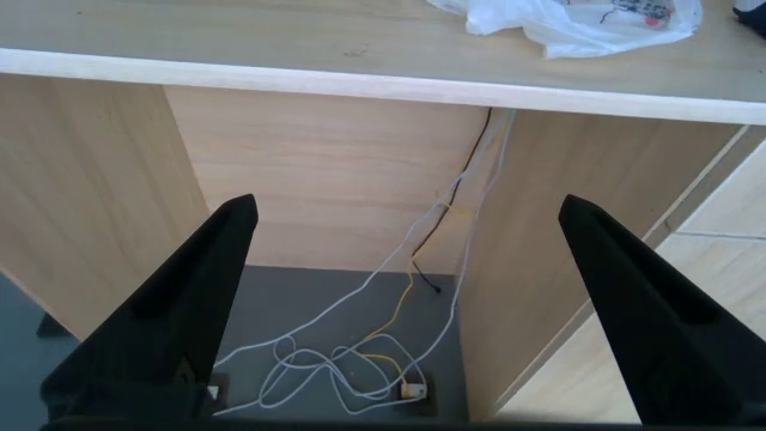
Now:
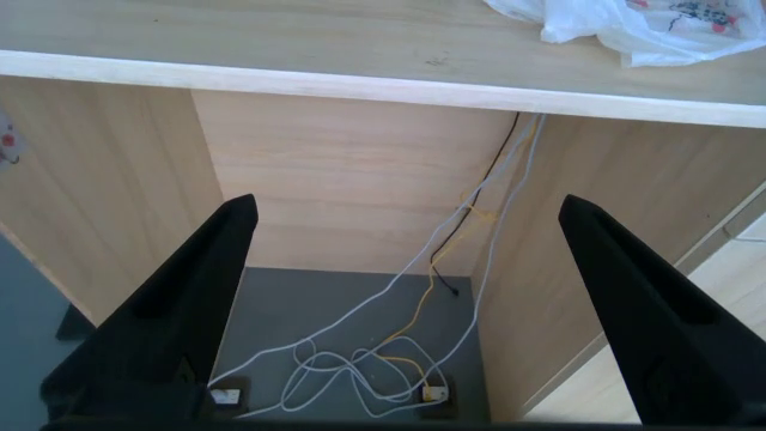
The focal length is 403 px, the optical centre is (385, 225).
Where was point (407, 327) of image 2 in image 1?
[387, 324]
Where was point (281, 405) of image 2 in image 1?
[259, 401]
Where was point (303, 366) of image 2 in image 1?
[282, 363]
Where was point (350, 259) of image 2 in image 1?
[331, 256]
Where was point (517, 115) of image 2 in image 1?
[490, 112]
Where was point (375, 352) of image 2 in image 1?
[354, 349]
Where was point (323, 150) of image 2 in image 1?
[299, 147]
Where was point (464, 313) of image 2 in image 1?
[443, 310]
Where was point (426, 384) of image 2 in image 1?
[404, 382]
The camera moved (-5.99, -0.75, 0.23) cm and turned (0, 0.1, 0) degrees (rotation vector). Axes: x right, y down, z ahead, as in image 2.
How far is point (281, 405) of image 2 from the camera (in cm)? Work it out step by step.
Match in image 1: (259, 401)
Lens distortion: small
With the camera's turn undone = (259, 401) rotated by (0, -0.1, 0) degrees = (258, 401)
Disparity in x = 258 − 281 = -23 px
Pixels from centre = 258 − 385 = -127 px
Depth = (focal length × move right − pixels from centre × move ahead) / disparity = (403 × (-5.99) − (-127) × 0.23) / (-23) = (-2413.97 − (-29.21)) / (-23) = -2384.76 / (-23) = 103.7 cm
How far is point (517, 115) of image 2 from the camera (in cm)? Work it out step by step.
Match in image 1: (490, 112)
Lens distortion: small
With the camera's turn undone = (490, 112) rotated by (0, -0.1, 0) degrees = (489, 112)
Disparity in x = 489 − 517 = -28 px
Pixels from centre = 489 − 385 = 104 px
Depth = (focal length × move right − pixels from centre × move ahead) / disparity = (403 × (-5.99) − 104 × 0.23) / (-28) = (-2413.97 − 23.92) / (-28) = -2437.89 / (-28) = 87.1 cm
